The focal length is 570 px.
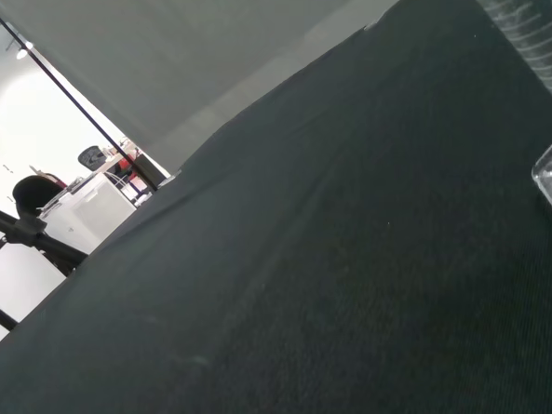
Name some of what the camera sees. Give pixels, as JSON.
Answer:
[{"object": "graduated tube", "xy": [534, 33]}]

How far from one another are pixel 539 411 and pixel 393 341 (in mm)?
48

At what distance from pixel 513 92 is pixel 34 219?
26.46 inches

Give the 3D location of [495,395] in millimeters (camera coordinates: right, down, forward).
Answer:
(43, 37, 111)

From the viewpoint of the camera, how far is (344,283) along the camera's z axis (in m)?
0.191

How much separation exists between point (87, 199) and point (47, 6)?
91.5 cm

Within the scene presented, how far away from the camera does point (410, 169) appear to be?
0.234 metres

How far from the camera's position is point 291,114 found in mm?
554

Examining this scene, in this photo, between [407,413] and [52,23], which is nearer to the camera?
[407,413]

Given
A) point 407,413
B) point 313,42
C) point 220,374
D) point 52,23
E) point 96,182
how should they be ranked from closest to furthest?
point 407,413, point 220,374, point 313,42, point 52,23, point 96,182

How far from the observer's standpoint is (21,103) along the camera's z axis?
22.528 feet

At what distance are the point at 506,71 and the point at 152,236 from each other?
0.353 m

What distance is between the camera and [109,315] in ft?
1.255

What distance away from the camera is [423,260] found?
169 millimetres

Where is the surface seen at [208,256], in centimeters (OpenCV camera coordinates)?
(-4.0, 2.9, 33.7)

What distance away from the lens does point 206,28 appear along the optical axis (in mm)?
1889

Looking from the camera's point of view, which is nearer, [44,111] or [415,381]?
[415,381]

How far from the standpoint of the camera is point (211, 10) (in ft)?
6.044
